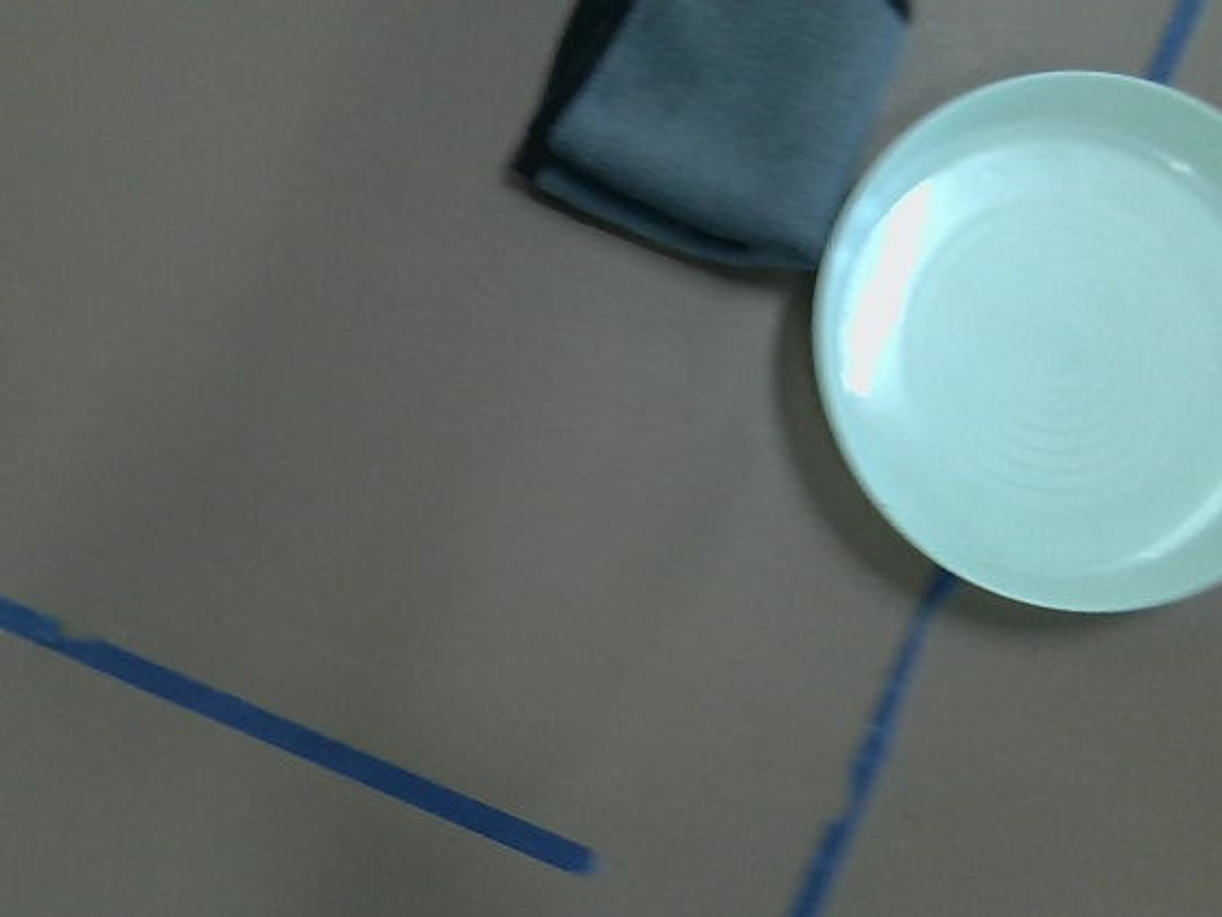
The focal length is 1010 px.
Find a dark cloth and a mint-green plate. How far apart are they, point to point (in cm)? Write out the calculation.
Dark cloth: at (721, 112), depth ≈ 33.7 cm
Mint-green plate: at (1048, 337), depth ≈ 35.4 cm
Difference across the image ≈ 13.8 cm
Depth difference = 35.4 − 33.7 = 1.7 cm
Straight-line distance = √(difference across the image² + depth difference²) = √(13.8² + 1.7²) = 13.9 cm
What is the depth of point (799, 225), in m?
0.338
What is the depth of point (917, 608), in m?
0.347
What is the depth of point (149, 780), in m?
0.331
